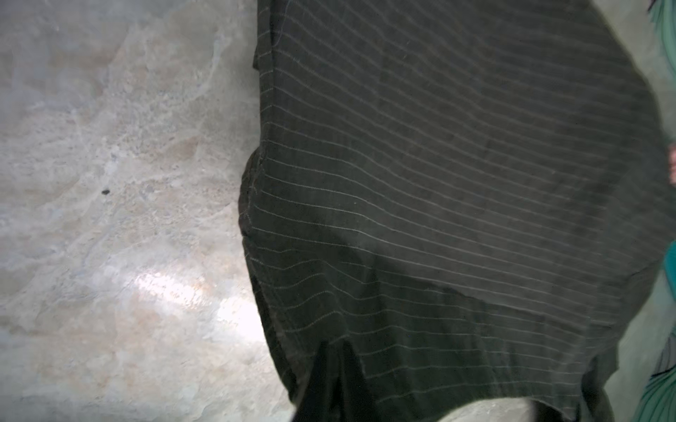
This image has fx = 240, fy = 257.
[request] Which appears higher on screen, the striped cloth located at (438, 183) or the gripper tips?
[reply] the striped cloth located at (438, 183)
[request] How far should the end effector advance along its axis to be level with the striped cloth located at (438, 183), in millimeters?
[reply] around 162 mm
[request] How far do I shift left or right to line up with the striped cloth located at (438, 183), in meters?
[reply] 0.108 m to the right
